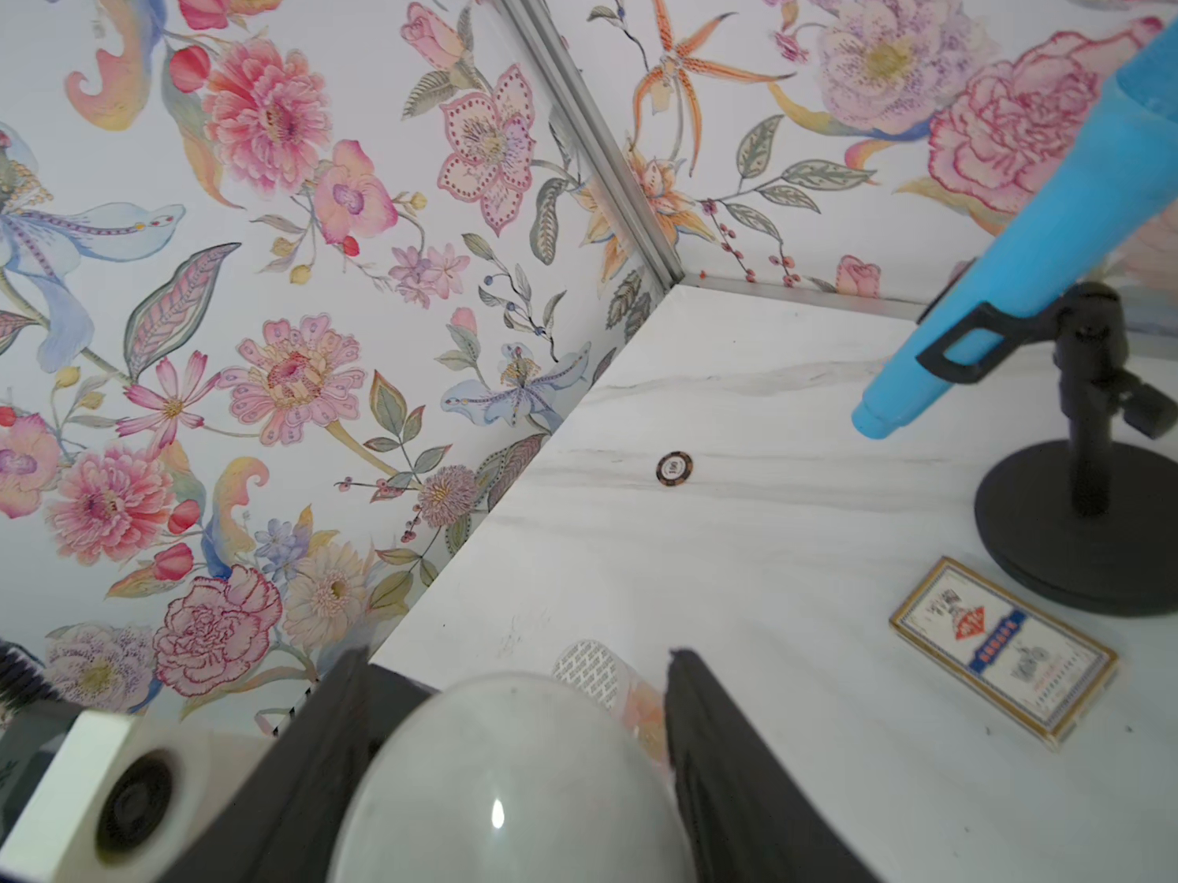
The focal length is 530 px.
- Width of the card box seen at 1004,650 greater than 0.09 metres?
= no
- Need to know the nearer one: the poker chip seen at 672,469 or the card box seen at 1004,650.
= card box
